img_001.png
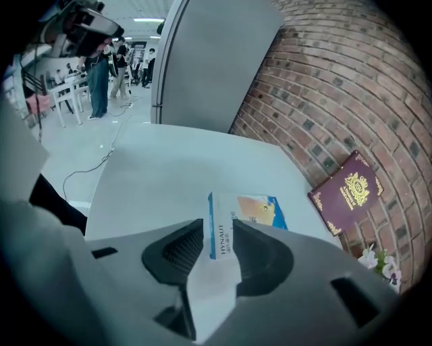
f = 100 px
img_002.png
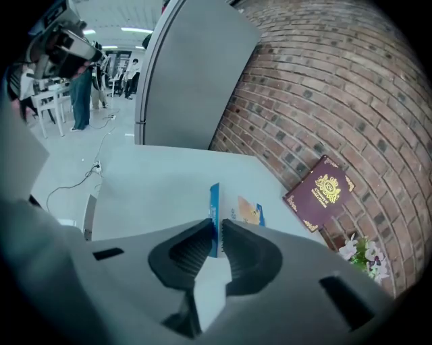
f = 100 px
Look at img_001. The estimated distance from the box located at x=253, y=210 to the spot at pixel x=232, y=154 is 15.5 cm.
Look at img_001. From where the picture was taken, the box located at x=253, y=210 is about 14.4 cm away.
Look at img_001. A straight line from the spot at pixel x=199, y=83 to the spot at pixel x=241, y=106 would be 38.7 cm long.
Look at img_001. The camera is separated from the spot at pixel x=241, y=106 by 70.0 cm.
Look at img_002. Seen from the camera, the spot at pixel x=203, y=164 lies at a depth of 30.8 cm.
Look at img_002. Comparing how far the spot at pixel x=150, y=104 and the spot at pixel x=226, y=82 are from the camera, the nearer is the spot at pixel x=150, y=104.
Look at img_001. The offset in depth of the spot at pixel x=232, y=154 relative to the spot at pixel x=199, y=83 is -18.0 cm.
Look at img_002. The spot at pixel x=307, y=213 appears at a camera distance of 24.3 cm.
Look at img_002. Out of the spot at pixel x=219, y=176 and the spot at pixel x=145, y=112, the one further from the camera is the spot at pixel x=145, y=112.
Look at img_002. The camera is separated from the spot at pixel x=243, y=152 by 61.6 cm.
